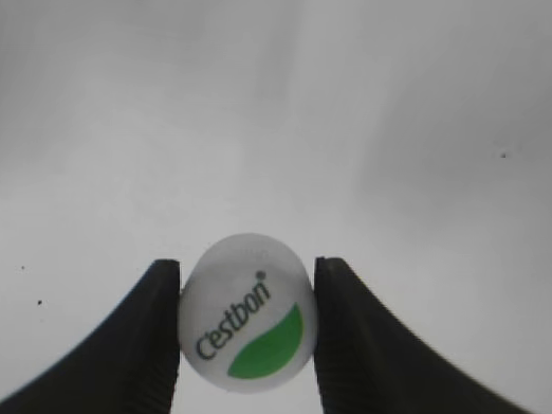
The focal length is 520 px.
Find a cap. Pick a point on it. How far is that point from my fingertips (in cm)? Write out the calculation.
Where the fingertips would meet: at (249, 298), depth ≈ 12.1 cm
Cap: at (246, 312), depth ≈ 10.8 cm
Ahead = object depth - fingertip depth = 10.8 - 12.1 = -1.3 cm
Right of the fingertips ≈ 0.0 cm
Down from the fingertips ≈ 0.0 cm
Total distance = √(ahead² + right² + down²) = √((-1.3)² + 0.0² + 0.0²) = 1.3 cm
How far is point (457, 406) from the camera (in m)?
0.066
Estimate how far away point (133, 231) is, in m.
0.179
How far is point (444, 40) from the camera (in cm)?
14.3
